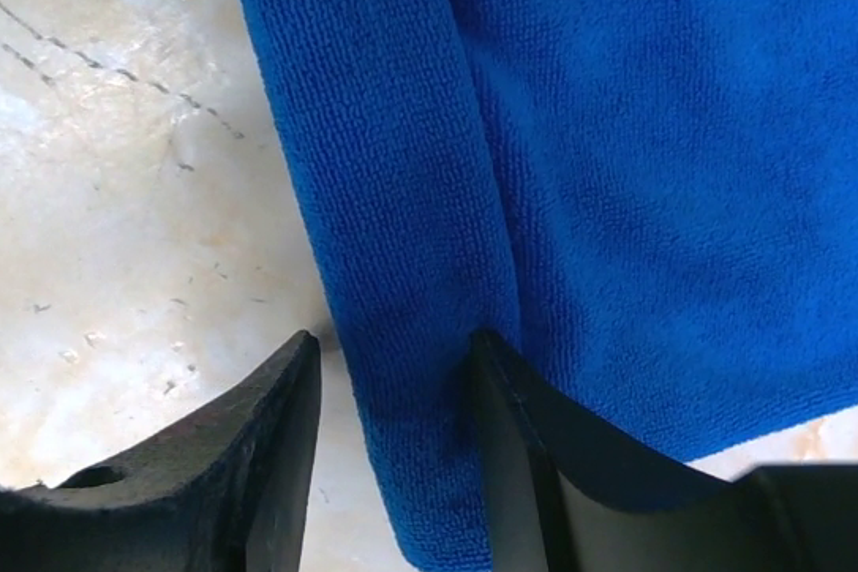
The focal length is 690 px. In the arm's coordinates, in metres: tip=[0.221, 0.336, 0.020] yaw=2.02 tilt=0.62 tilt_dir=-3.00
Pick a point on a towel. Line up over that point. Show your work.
Towel: at (419, 340)
Where the gripper would land: (399, 343)
Error right in the image ~ 0.002 m
Error up in the image ~ 0.007 m
Image right, in the arm's axes = (cos(yaw), sin(yaw)) = (cos(2.02), sin(2.02)) = (-0.434, 0.901)
Image up, in the arm's axes = (-sin(yaw), cos(yaw)) = (-0.901, -0.434)
Move = error right * image right + error up * image up = 0.002 * (-0.434, 0.901) + 0.007 * (-0.901, -0.434) = (-0.007, -0.001) m
Target = tip + move = (0.221, 0.336) + (-0.007, -0.001) = (0.214, 0.335) m
Length of the move = sqrt((-0.007)**2 + (-0.001)**2) = 0.007 m
Lined up before the move (within 0.02 m)? 0.007 < 0.02, so yes
